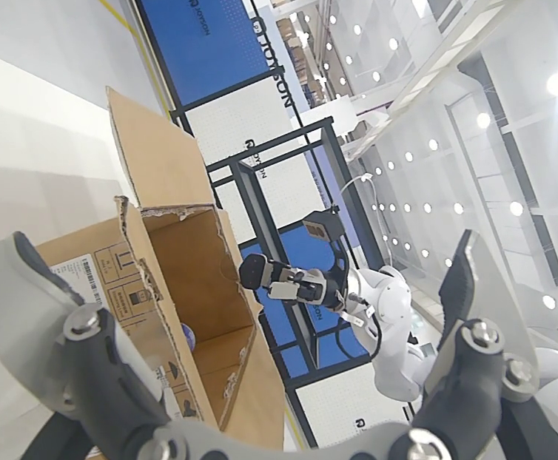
Of the surface at 406,17 and the surface at 146,308, which is a longer way from the camera? Reply in plain English.

The farther one is the surface at 406,17.

Between the surface at 5,404 and the surface at 414,160, how much farther out is the latter? Reply in plain English.

I'd say 6.00m.

delta depth the surface at 40,24 vs the surface at 128,304? Reply in plain English.

Just about 1.42m.

What is the distance between the camera and the surface at 449,200? Reply in plain English.

I'd estimate 6.12m.

If you measured straight from the surface at 40,24 to the surface at 128,304 with a ruler, what would you get? Reply in plain English.

Best guess: 2.10m.

Taking depth into account, what's the distance between the surface at 449,200 and the surface at 414,160? Reply in plain English.

Just about 0.95m.

